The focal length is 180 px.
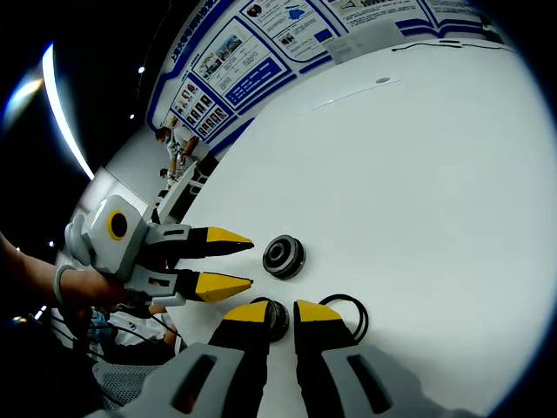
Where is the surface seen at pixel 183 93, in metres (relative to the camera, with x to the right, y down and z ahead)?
(-1.655, -2.042, 2.275)

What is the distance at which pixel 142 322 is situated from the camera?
0.518 metres

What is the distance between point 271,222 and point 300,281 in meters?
0.103

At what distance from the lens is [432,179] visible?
0.410 feet

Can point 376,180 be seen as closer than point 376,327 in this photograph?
No

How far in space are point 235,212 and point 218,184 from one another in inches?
9.69

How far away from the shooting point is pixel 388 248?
0.126 meters

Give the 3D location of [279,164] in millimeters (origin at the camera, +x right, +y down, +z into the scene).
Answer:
(-4, -96, 339)

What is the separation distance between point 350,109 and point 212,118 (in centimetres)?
305.5

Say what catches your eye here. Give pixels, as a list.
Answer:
- loose rubber ring (362, 312)

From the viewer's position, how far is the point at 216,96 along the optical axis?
2234 mm

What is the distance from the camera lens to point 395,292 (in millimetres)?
103

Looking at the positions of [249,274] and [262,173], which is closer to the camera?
[249,274]

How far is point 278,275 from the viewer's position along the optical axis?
170 millimetres

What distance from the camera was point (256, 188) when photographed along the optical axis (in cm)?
34.1

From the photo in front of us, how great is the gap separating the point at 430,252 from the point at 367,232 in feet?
0.195

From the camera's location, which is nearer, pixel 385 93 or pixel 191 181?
pixel 385 93

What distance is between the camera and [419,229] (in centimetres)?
11.5
